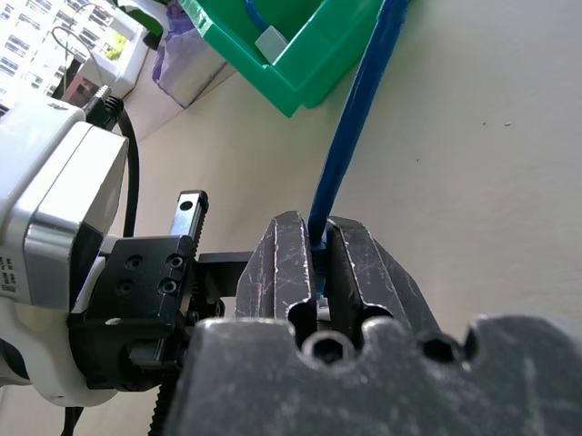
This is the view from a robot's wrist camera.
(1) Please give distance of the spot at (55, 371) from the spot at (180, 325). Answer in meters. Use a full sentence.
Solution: The spot at (180, 325) lies at a distance from the spot at (55, 371) of about 0.041 m.
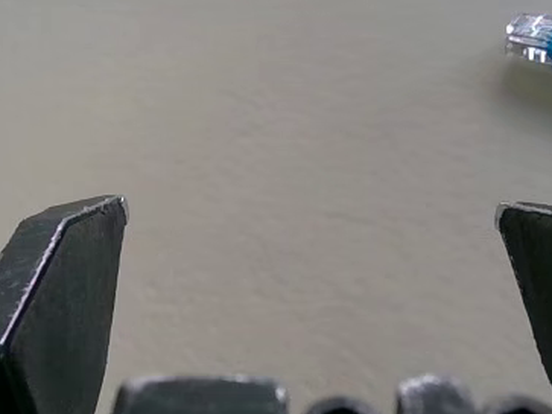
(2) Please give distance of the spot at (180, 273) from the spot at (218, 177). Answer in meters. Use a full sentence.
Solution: The spot at (218, 177) lies at a distance from the spot at (180, 273) of about 0.032 m.
